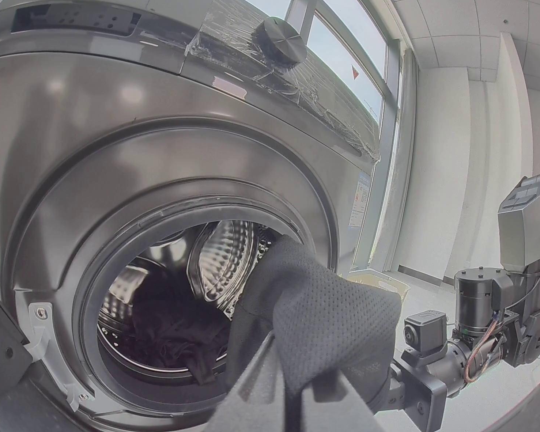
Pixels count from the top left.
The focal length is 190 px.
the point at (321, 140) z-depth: 232 mm.
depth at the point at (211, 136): 159 mm.
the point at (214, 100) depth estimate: 143 mm.
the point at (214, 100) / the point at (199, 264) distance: 418 mm.
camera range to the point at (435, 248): 1708 mm.
